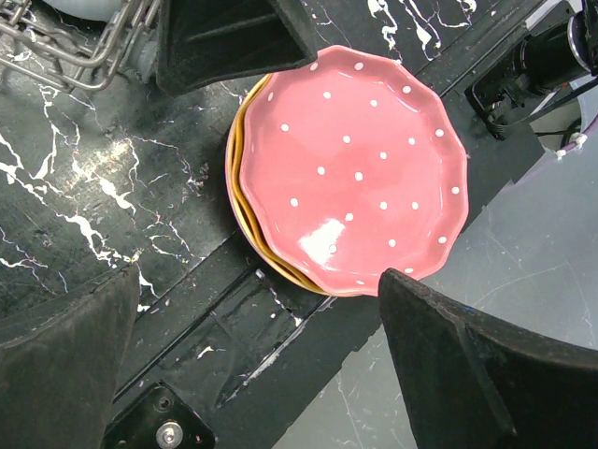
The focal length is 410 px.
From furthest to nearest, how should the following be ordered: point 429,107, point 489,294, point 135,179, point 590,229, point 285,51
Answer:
1. point 590,229
2. point 489,294
3. point 429,107
4. point 135,179
5. point 285,51

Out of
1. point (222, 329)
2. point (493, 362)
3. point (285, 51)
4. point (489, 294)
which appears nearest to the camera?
point (493, 362)

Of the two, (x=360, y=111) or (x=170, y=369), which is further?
(x=360, y=111)

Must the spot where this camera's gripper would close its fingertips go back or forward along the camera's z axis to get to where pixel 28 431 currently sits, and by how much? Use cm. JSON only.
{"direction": "back", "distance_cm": 7.3}

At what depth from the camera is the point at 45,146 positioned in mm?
281

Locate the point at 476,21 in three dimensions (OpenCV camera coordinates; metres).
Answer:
(0.195, -0.224, 0.462)

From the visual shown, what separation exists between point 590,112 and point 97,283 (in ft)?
1.979

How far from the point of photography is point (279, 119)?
309 mm

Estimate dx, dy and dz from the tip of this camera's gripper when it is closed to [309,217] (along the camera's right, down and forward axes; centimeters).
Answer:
(2.3, -2.4, 15.8)

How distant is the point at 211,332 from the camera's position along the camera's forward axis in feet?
1.066

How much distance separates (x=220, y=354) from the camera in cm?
32.6

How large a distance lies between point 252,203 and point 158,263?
0.095 meters

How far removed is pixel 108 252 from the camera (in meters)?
0.294

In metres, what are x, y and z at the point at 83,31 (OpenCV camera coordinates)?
(-0.166, -0.149, 0.297)

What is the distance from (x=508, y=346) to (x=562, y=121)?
521mm

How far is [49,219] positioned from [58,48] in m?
0.130

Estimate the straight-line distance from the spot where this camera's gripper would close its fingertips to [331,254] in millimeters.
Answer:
165

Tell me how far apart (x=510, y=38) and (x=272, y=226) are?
391 mm

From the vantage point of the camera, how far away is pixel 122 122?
30.5 cm

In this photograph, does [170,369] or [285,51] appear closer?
[285,51]

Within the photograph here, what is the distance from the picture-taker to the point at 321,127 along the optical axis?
0.322 m

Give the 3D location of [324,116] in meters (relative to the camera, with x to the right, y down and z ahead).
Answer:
(0.020, -0.086, 0.325)

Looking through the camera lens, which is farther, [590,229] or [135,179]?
[590,229]

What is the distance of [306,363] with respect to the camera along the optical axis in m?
0.350

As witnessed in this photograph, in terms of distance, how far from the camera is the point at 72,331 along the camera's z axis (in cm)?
9.4

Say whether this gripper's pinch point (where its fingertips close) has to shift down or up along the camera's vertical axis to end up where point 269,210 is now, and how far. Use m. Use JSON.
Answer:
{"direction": "up", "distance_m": 0.029}

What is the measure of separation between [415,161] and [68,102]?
281 millimetres
